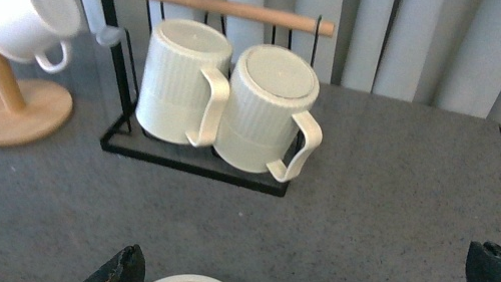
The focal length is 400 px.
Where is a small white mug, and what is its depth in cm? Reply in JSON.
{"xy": [183, 97], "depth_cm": 37.8}
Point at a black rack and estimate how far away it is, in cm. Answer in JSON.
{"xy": [127, 141], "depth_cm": 50.2}
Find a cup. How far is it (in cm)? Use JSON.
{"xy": [27, 17], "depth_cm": 39.6}
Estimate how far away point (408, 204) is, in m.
0.460
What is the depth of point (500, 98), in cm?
59.8
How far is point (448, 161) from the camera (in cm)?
52.2
